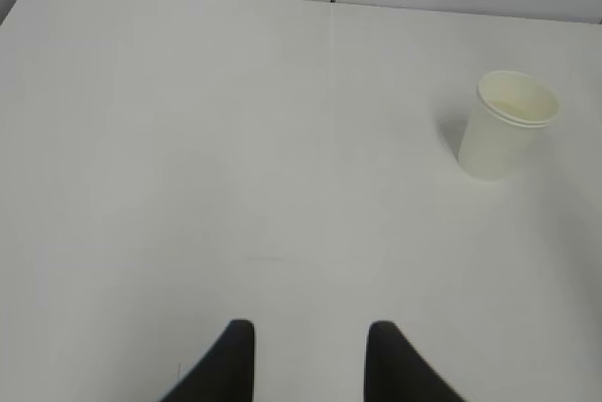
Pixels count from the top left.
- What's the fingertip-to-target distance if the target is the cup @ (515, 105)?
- Around 43 cm to the cup @ (515, 105).
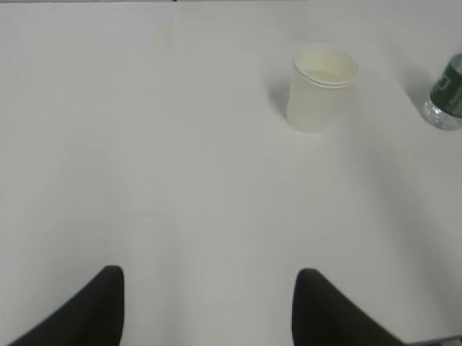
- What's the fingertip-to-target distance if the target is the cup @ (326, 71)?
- Around 42 cm to the cup @ (326, 71).
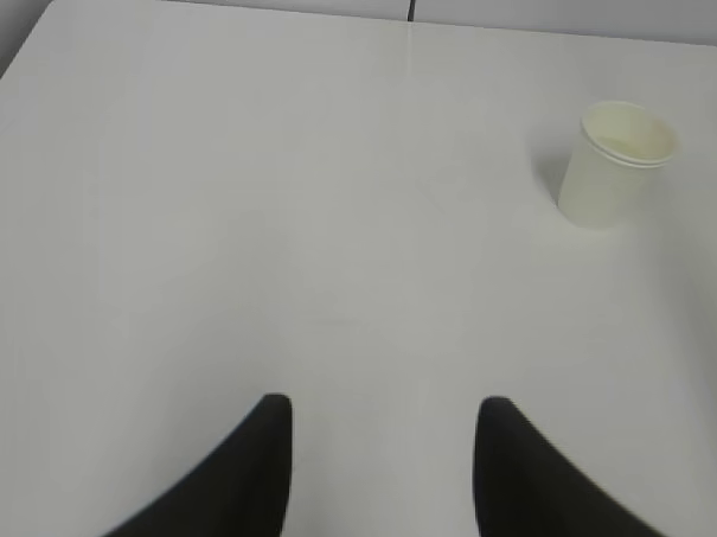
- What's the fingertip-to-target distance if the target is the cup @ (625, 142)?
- Around 44 cm to the cup @ (625, 142).
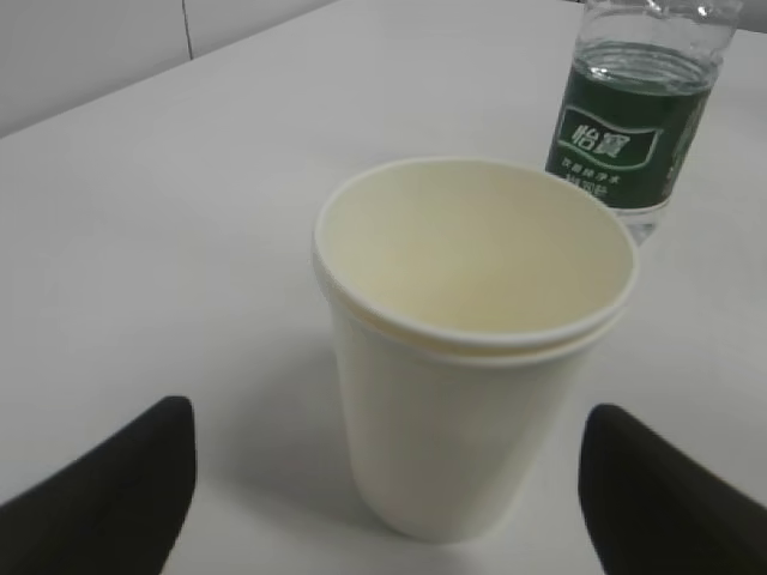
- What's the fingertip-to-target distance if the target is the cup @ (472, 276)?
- Around 6 cm to the cup @ (472, 276).
